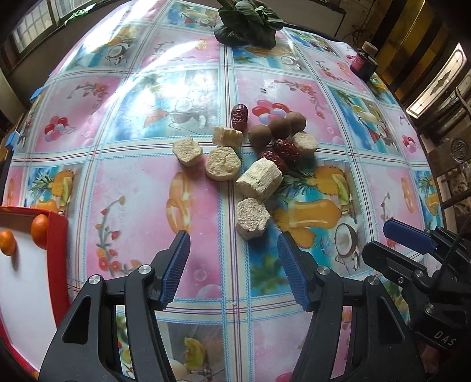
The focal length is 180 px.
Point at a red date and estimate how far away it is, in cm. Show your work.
Pixel: (267, 154)
Edge pixels: (262, 151), (287, 168)
Span in the image = sqrt((287 - 262)^2 + (168 - 151)^2) = 30 px
Real span: about 2.6 cm
Depth = focal length * real span / span in the image = 180 * 2.6 / 30 = 15.6 cm
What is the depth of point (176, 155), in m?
0.148
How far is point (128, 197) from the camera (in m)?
0.142
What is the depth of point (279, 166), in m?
0.146
